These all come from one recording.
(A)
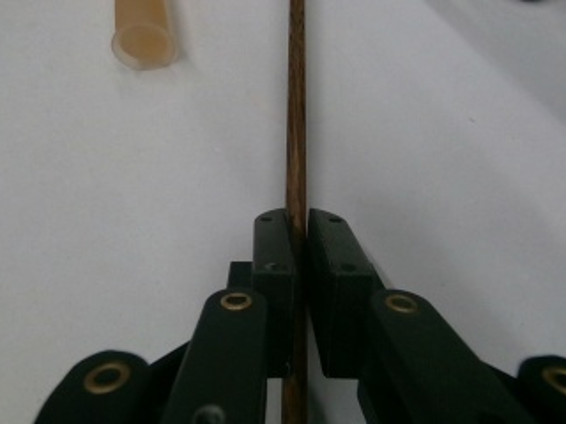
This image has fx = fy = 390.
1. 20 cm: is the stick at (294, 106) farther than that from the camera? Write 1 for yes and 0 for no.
0
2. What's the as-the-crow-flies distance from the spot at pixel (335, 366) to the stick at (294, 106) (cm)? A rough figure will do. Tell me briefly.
Just about 9 cm.
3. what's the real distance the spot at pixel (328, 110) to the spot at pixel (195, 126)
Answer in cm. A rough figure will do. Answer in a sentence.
I get 5 cm.
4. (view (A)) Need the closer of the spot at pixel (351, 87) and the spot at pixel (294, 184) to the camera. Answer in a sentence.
The spot at pixel (294, 184) is closer.
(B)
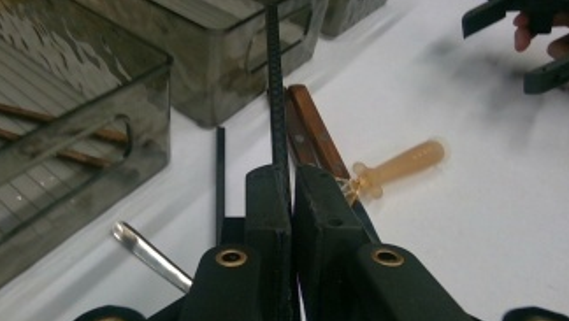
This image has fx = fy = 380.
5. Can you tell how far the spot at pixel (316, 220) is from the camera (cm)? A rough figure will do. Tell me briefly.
8 cm, roughly.
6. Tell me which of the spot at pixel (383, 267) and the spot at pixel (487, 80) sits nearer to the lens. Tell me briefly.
Should be the spot at pixel (383, 267).
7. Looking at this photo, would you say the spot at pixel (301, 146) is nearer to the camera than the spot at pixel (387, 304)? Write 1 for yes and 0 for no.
0
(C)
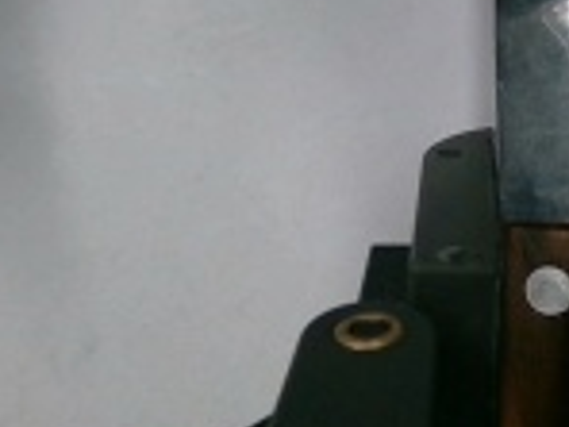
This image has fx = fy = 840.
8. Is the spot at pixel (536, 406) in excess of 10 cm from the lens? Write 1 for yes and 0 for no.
0
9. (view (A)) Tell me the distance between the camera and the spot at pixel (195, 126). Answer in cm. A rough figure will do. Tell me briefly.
Roughly 13 cm from the viewpoint.
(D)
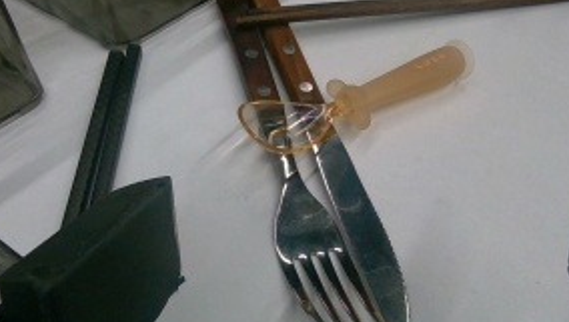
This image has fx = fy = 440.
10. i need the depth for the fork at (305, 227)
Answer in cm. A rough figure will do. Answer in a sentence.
I'd estimate 16 cm.
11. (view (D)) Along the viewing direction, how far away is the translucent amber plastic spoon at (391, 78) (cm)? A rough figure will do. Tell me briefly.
20 cm, roughly.
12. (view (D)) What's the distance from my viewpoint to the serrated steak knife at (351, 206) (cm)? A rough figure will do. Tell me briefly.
Estimated at 16 cm.
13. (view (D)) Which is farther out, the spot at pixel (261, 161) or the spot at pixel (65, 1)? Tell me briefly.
The spot at pixel (65, 1), I'd say.
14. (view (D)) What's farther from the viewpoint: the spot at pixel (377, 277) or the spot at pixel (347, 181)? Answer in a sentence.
The spot at pixel (347, 181) is further.
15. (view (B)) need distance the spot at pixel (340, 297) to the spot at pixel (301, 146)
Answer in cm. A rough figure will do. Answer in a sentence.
That's roughly 19 cm.
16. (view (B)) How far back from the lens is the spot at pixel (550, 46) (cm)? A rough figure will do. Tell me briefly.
34 cm, roughly.
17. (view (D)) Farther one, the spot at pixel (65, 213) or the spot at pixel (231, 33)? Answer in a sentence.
I think the spot at pixel (231, 33).
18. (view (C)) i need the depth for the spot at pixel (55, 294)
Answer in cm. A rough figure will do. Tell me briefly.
12 cm from the camera.
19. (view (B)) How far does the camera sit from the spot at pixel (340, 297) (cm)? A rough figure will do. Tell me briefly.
Maybe 8 cm.
